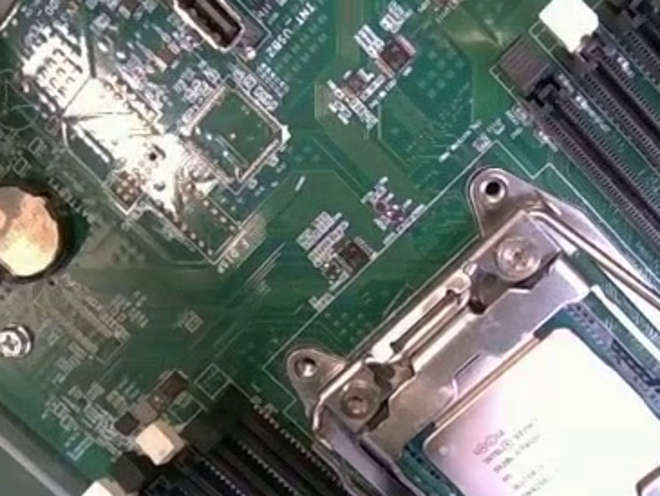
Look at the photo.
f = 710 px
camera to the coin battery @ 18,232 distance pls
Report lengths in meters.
0.159m
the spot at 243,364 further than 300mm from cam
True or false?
false
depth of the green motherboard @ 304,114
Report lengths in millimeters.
150mm
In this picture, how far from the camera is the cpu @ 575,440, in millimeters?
147mm
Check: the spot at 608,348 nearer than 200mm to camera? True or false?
true
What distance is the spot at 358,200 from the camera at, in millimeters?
152mm
